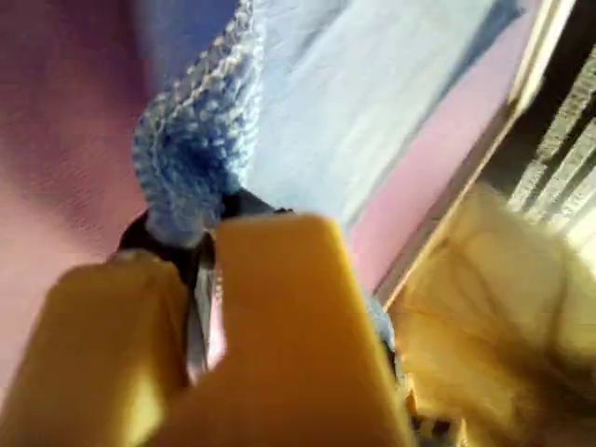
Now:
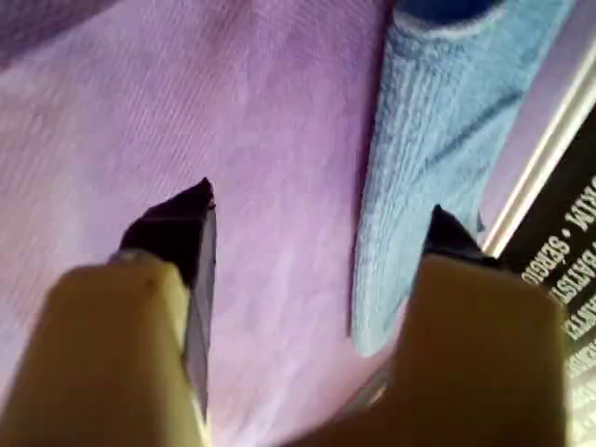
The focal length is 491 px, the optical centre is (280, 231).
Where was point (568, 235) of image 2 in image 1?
out of view
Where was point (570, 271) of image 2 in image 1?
out of view
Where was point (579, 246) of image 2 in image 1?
out of view
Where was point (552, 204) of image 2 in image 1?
out of view
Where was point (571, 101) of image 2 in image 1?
out of view
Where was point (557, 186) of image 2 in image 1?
out of view
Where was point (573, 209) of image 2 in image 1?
out of view
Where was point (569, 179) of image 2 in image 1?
out of view
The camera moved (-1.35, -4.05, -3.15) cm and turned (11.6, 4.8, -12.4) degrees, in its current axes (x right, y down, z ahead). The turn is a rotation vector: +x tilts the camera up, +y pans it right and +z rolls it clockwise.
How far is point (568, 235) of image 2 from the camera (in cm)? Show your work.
Same point in image 1: out of view, so can't triangulate
Depth ≈ 61.9 cm
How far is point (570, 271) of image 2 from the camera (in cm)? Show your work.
Same point in image 1: out of view, so can't triangulate
Depth ≈ 65.9 cm
